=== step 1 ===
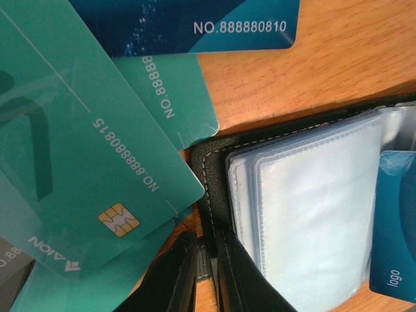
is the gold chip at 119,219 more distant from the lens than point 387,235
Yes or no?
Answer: no
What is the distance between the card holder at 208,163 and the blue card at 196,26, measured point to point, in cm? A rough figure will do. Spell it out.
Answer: four centimetres
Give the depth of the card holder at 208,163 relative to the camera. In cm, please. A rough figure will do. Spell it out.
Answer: eight centimetres
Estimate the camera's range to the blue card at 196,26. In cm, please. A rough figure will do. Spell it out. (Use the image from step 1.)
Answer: six centimetres
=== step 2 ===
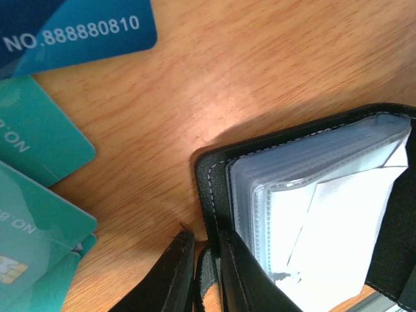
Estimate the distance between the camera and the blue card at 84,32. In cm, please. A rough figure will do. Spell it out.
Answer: five centimetres
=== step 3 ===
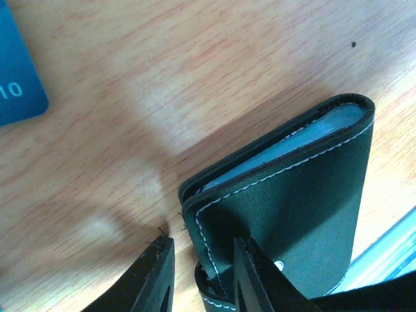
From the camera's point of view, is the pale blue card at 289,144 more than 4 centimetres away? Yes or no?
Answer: yes
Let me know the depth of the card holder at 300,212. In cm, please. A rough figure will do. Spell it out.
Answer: ten centimetres
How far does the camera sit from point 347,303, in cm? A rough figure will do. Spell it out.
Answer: eight centimetres
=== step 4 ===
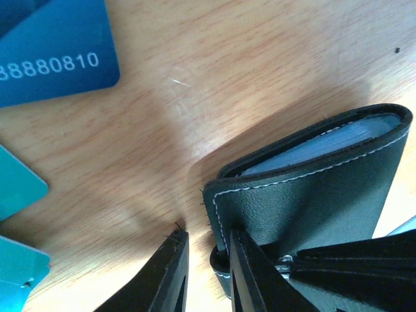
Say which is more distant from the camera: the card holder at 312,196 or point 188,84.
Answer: the card holder at 312,196
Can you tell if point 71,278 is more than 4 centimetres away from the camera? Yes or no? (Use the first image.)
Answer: yes
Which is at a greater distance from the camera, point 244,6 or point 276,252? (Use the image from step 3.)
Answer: point 276,252
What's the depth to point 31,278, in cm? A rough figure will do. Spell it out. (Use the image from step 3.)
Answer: eight centimetres
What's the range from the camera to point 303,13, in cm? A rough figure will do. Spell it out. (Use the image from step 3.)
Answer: eight centimetres
